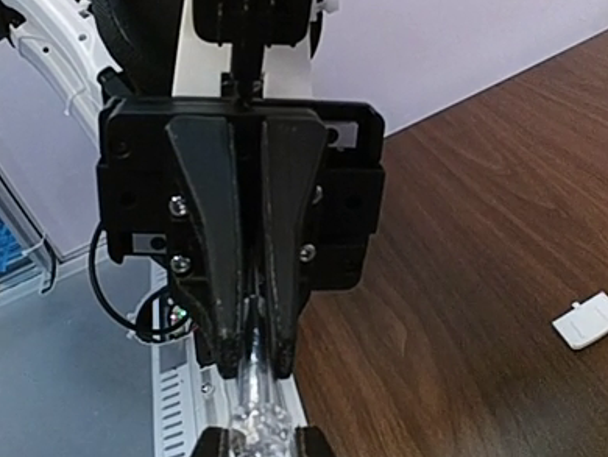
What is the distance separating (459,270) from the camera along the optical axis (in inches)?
17.63

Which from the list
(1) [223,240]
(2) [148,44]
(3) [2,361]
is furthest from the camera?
(3) [2,361]

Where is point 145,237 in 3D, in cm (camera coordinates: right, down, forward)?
(-5.6, 0.4, 18.4)

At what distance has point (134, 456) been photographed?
0.402 metres

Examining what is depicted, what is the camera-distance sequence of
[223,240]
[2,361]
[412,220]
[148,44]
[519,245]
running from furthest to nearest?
[2,361]
[412,220]
[519,245]
[148,44]
[223,240]

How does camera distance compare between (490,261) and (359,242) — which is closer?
(359,242)

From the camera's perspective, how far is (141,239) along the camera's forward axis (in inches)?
7.27

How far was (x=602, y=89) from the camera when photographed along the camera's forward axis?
0.563 metres

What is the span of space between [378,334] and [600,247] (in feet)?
0.664

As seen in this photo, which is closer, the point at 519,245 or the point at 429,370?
the point at 429,370

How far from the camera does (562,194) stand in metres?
0.467

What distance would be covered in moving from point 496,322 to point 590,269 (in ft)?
0.299

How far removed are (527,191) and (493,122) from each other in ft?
0.465

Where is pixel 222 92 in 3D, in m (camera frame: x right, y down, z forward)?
(-0.028, -0.047, 0.178)

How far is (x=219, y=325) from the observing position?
0.115m

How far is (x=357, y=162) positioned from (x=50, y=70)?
33.9 cm

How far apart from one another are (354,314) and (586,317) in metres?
0.194

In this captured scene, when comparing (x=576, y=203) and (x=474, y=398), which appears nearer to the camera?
(x=474, y=398)

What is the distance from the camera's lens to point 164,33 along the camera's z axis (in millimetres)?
216

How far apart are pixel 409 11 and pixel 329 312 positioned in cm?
41.3

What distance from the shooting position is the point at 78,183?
0.652 m

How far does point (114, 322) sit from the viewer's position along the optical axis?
0.557 meters

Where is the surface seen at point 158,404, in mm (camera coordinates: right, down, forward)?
(-125, 158, 441)
